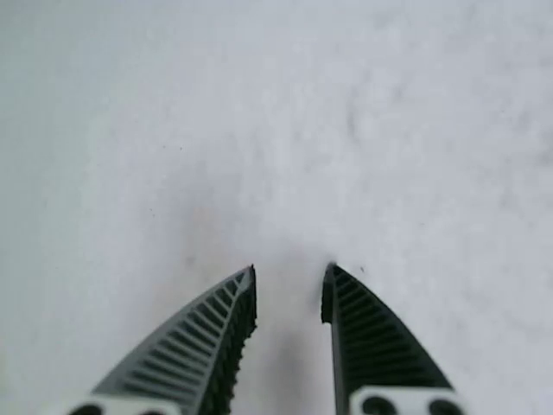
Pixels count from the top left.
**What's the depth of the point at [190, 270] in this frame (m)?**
roughly 0.170 metres

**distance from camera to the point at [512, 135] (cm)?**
roughly 14.0 centimetres

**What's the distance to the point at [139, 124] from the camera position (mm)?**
roughly 197 millimetres

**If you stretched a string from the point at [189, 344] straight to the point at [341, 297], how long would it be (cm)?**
roughly 4.5 centimetres

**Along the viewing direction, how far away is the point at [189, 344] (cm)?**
roughly 9.5 centimetres

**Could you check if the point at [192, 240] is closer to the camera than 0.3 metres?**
yes

